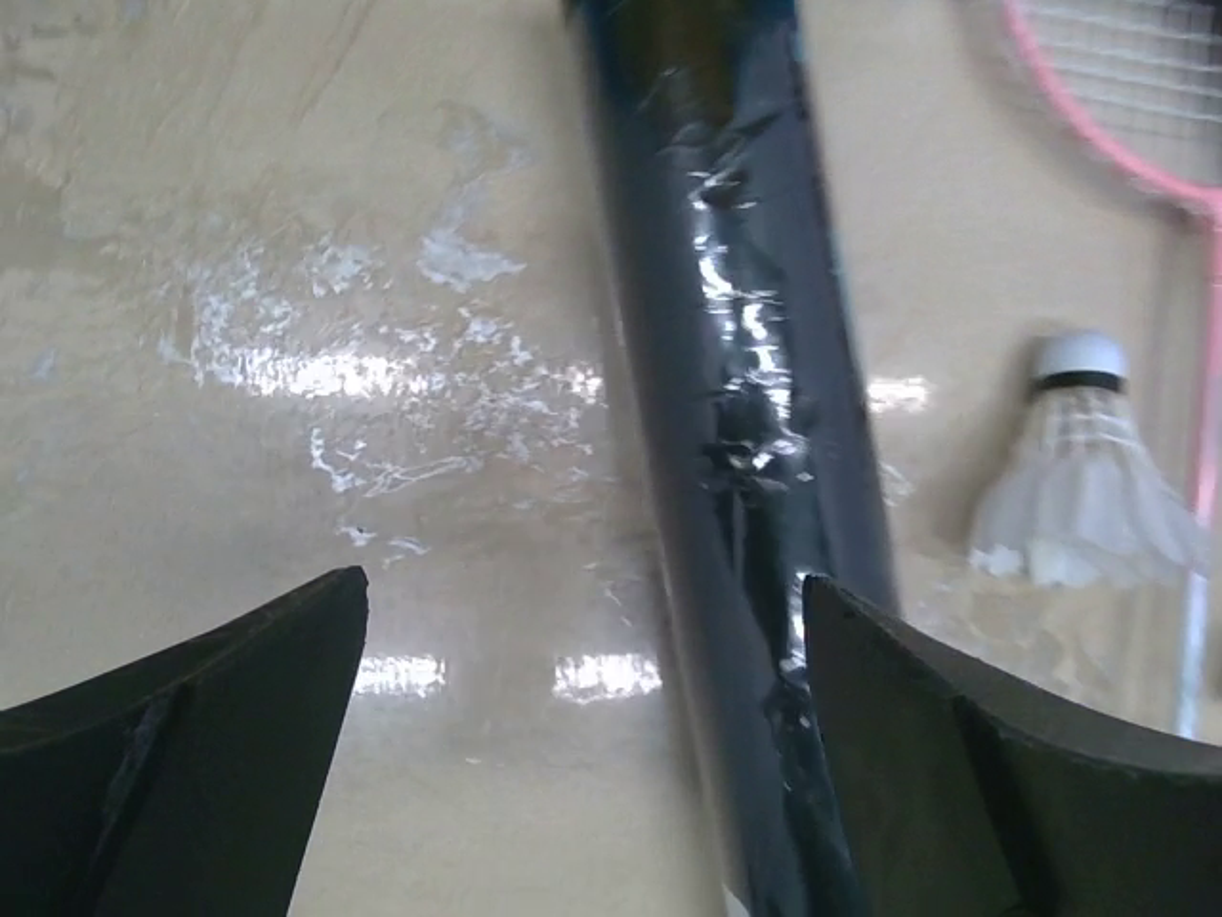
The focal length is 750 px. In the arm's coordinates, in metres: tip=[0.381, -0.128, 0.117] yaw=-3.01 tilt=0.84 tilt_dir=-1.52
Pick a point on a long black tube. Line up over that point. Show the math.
Long black tube: at (732, 300)
Spot straight below the gripper: (567, 535)
Gap right in the picture: about 0.041 m
Gap up in the picture: about 0.066 m
Picture right, in the arm's axes = (cos(yaw), sin(yaw)) = (cos(-3.01), sin(-3.01)) = (-0.991, -0.131)
Picture up, in the arm's axes = (-sin(yaw), cos(yaw)) = (0.131, -0.991)
Move = gap right * picture right + gap up * picture up = 0.041 * (-0.991, -0.131) + 0.066 * (0.131, -0.991) = (-0.032, -0.071) m
New position = tip + move = (0.381, -0.128) + (-0.032, -0.071) = (0.349, -0.199) m
Length of the move = sqrt((-0.032)^2 + (-0.071)^2) = 0.078 m
Lined up before the move (within 0.02 m)? 0.078 >= 0.02, so no
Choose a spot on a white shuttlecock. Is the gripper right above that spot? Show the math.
White shuttlecock: at (1079, 511)
Spot straight below the gripper: (567, 535)
Gap right in the picture: about 0.148 m
Gap up in the picture: about 0.011 m
Picture right, in the arm's axes = (cos(yaw), sin(yaw)) = (cos(-3.01), sin(-3.01)) = (-0.991, -0.131)
Picture up, in the arm's axes = (-sin(yaw), cos(yaw)) = (0.131, -0.991)
Move = gap right * picture right + gap up * picture up = 0.148 * (-0.991, -0.131) + 0.011 * (0.131, -0.991) = (-0.145, -0.030) m
New position = tip + move = (0.381, -0.128) + (-0.145, -0.030) = (0.236, -0.158) m
Length of the move = sqrt((-0.145)^2 + (-0.030)^2) = 0.148 m
Lined up (within 0.02 m)? 0.148 >= 0.02, so no
